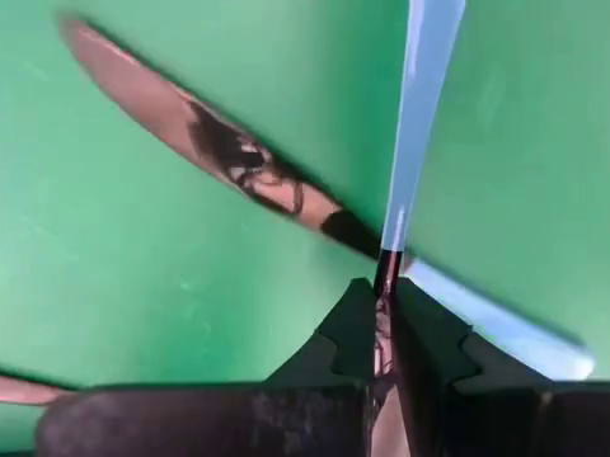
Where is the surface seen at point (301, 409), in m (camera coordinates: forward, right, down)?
(0.035, 0.000, 0.015)

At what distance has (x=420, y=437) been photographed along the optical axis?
7.3 centimetres

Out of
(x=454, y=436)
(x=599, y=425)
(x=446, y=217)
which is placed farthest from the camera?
(x=446, y=217)

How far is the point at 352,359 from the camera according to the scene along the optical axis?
0.212 ft

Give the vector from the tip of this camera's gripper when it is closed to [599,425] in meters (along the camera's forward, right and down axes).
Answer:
(-0.074, 0.005, -0.003)

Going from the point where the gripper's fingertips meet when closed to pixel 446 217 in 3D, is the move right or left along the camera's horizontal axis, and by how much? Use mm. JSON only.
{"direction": "right", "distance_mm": 29}

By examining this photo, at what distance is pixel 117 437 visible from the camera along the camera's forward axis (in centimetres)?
3.8

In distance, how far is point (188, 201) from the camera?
0.146 m

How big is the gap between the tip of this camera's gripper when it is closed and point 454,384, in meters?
0.051

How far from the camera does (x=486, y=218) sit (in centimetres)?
14.0

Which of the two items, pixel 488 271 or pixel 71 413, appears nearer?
pixel 71 413

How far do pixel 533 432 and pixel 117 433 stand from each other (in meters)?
0.038

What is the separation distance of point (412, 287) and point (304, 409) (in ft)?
0.226

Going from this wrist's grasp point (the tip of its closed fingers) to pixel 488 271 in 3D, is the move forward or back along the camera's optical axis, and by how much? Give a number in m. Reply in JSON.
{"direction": "forward", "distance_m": 0.041}

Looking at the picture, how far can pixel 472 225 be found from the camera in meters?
0.142

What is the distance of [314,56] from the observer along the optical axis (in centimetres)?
11.9

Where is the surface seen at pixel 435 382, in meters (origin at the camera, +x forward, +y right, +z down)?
(0.063, 0.020, 0.024)

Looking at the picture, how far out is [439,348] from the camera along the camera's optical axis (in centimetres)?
6.7

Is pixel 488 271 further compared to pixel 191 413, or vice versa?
pixel 488 271

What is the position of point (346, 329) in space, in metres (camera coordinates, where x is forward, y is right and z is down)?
(0.076, 0.008, 0.019)

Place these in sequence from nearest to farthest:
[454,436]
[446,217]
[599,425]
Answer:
[599,425] < [454,436] < [446,217]

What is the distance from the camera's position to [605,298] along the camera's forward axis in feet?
0.491

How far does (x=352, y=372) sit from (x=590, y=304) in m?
0.139

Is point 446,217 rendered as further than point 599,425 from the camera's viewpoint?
Yes

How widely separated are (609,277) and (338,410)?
6.24 inches
